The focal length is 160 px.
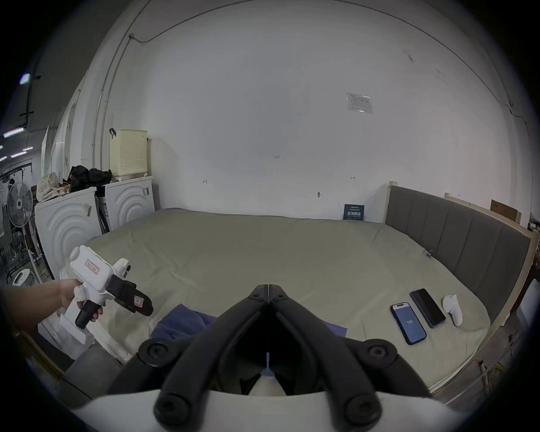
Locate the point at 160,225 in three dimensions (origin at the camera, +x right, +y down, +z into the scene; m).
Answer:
(-0.751, 0.066, 0.928)

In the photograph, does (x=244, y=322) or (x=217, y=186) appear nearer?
(x=244, y=322)

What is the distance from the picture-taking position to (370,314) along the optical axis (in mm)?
332

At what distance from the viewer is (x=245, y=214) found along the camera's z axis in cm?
134.1

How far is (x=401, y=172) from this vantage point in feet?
3.383

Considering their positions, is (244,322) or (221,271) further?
(221,271)

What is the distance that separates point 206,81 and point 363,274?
5.933 feet

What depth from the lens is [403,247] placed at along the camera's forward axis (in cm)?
62.0

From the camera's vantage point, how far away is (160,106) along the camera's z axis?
116.4 centimetres

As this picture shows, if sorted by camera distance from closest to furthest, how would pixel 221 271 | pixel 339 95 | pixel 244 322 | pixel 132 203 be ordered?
pixel 244 322 → pixel 221 271 → pixel 339 95 → pixel 132 203

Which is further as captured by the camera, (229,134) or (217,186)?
(217,186)

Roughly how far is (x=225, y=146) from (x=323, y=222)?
3.231 feet

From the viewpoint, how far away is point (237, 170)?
1254 mm

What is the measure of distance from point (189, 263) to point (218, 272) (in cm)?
14.2

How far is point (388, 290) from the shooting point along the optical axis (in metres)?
0.398

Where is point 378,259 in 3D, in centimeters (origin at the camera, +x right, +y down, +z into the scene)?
(47.3, 18.7, 57.7)

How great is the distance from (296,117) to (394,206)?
99.4 centimetres

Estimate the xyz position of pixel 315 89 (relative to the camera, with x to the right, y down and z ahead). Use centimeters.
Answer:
(36.2, -100.0, 97.0)

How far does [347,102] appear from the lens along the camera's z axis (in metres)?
0.962

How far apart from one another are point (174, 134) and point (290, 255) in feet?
4.945

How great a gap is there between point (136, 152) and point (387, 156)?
228.4 centimetres

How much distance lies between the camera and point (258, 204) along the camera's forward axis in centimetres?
130.1

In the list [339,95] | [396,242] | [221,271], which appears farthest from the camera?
[339,95]
